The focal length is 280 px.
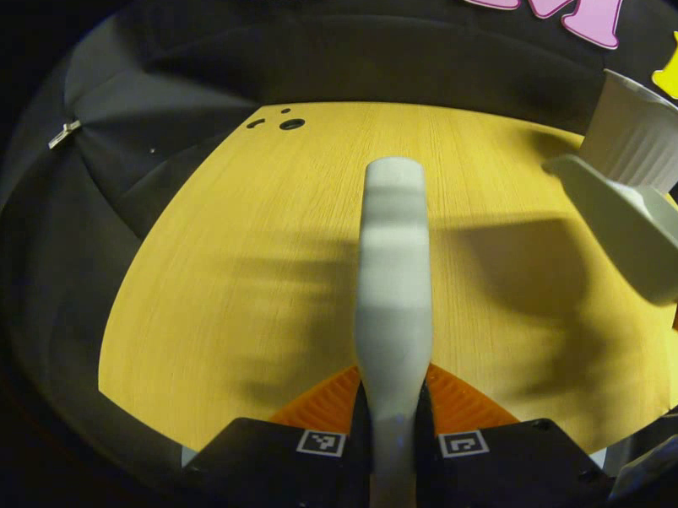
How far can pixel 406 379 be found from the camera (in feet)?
0.340

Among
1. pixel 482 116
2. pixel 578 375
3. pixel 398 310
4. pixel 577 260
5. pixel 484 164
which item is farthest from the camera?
pixel 482 116

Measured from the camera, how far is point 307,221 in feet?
1.065

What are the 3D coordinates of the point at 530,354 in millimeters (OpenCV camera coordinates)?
(177, 115, 194)

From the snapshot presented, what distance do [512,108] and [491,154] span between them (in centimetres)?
21.9

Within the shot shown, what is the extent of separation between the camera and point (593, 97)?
0.955ft

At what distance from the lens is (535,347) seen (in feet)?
0.646

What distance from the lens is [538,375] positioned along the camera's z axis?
0.180 m

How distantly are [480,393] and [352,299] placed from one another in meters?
0.171

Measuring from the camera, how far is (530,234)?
0.898ft

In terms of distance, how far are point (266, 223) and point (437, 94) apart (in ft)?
1.556

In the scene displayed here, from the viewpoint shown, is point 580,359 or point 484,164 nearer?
point 580,359

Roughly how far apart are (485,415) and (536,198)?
1.198 ft

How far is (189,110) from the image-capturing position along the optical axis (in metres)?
0.520

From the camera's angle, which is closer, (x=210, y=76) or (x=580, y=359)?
(x=580, y=359)

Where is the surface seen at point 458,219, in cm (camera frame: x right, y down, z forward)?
(14.3, -4.7, 30.1)

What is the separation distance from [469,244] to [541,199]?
0.547 feet

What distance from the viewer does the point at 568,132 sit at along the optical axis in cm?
41.8

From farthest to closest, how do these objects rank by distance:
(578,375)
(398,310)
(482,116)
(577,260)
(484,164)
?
(482,116)
(484,164)
(577,260)
(578,375)
(398,310)

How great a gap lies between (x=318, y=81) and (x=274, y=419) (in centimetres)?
65.2

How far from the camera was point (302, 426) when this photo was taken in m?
0.083

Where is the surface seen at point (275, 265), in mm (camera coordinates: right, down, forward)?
(-70, 14, 293)

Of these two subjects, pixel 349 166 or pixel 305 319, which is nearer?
pixel 305 319
